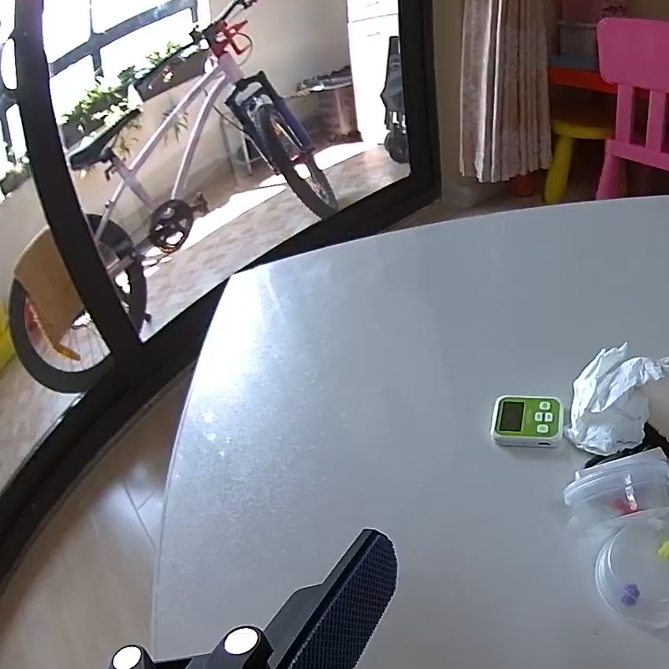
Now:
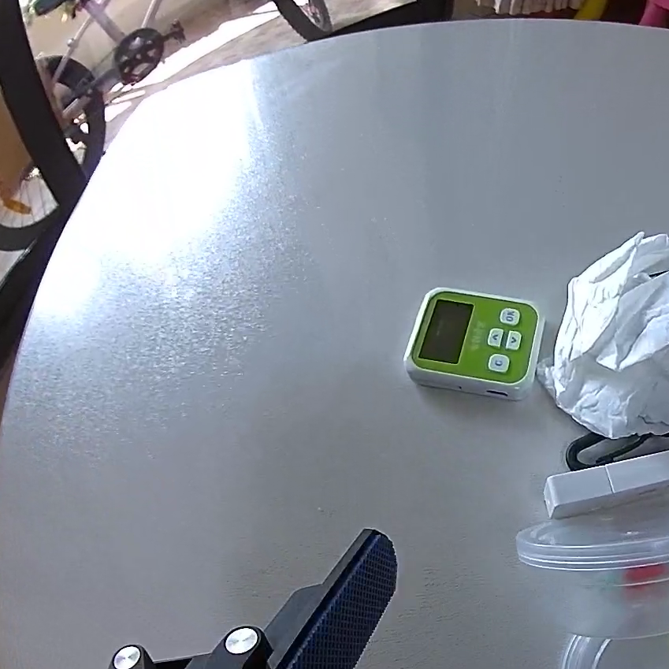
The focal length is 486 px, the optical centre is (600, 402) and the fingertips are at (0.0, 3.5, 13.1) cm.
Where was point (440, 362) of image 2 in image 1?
[511, 431]
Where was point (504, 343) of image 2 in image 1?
[544, 418]
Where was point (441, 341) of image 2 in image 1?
[510, 421]
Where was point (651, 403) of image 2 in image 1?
[622, 431]
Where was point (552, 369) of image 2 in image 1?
[571, 429]
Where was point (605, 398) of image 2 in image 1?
[599, 432]
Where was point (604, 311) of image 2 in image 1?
[591, 389]
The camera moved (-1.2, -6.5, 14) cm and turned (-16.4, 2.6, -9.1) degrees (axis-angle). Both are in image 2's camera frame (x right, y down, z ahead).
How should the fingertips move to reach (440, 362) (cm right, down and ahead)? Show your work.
Same point in image 1: (511, 431)
Lens distortion: small
Corrected for the turn = (511, 431) rotated by (16.4, -2.6, 9.1) degrees = (493, 273)
Disparity in y = 273 - 362 = -89 px
Pixels from centre = 273 - 402 = -129 px
Depth = (focal length * move down - pixels from centre * move ahead) / disparity = (486 * (-6.5) - (-129) * 14) / (-89) = (-3159 - (-1806)) / (-89) = -1353 / (-89) = 15.2 cm
Right of the camera: about -5.2 cm
Down from the camera: about -1.3 cm
From the fingertips = (right, down, depth) - fingertips = (-5.2, -1.3, 15.2) - (0.0, 3.5, 13.1) = (-5.2, -4.8, 2.1) cm
Between the fingers? no
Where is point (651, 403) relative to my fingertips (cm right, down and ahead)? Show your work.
Same point in image 1: (622, 431)
Lens distortion: small
Corrected for the turn = (622, 431) rotated by (16.4, -2.6, 9.1) degrees = (606, 292)
Disparity in y = 292 - 403 = -111 px
Pixels from centre = 292 - 402 = -110 px
Depth = (focal length * move down - pixels from centre * move ahead) / disparity = (486 * (-6.5) - (-110) * 14) / (-111) = (-3159 - (-1540)) / (-111) = -1619 / (-111) = 14.6 cm
Right of the camera = (x - centre x) * depth / focal length = (651 - 600) * 14.6 / 486 = 1.5 cm
Down from the camera = (y - centre y) * depth / focal length = (403 - 402) * 14.6 / 486 = 0.0 cm
From the fingertips = (right, down, depth) - fingertips = (1.5, 0.0, 14.6) - (0.0, 3.5, 13.1) = (1.5, -3.5, 1.5) cm
Between the fingers? no
